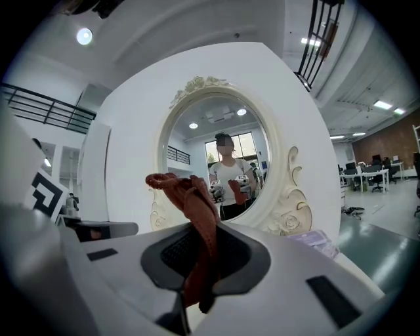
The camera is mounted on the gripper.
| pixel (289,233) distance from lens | 207 mm |
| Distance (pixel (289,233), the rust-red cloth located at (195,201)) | 301 mm |
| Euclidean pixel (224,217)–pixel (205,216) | 255 mm |
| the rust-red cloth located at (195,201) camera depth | 97 mm |
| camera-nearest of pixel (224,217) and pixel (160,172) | pixel (224,217) |
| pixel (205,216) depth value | 91 mm |
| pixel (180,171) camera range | 416 mm |
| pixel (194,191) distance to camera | 102 mm |
